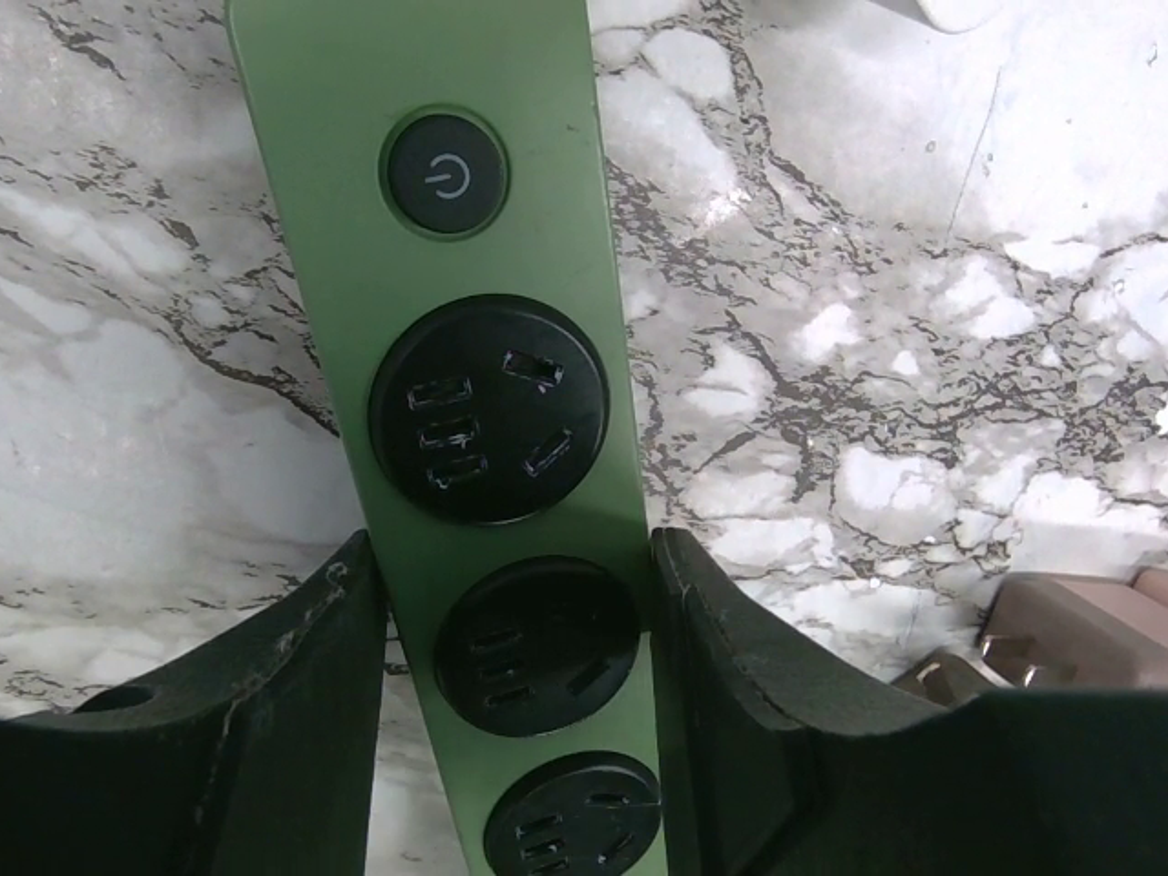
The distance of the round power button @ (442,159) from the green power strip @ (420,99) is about 7 millimeters.
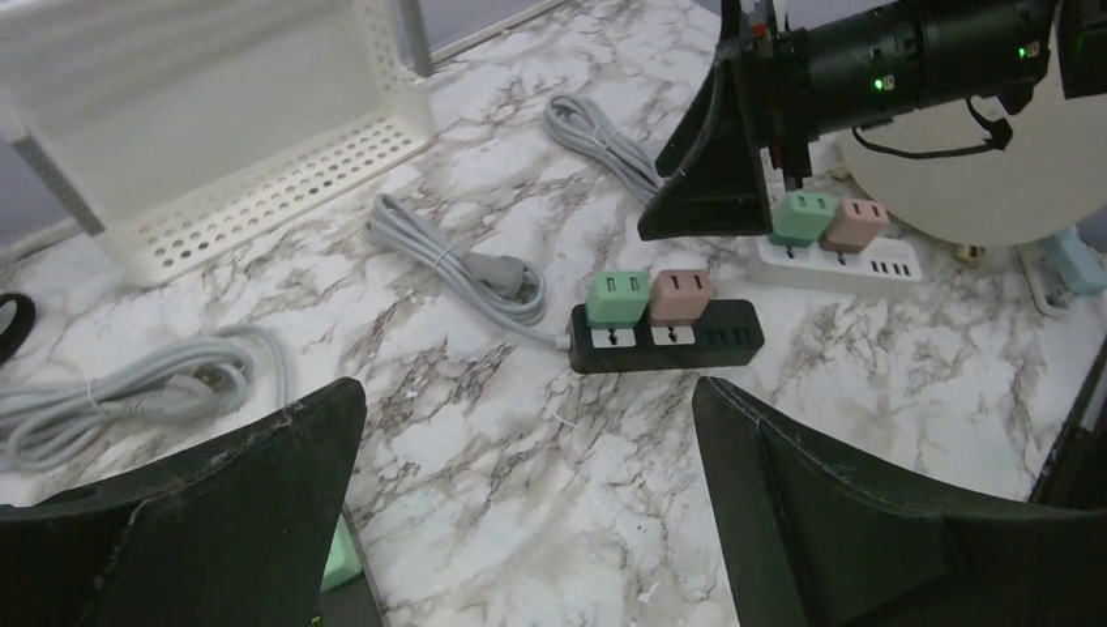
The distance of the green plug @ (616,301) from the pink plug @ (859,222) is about 242 millimeters.
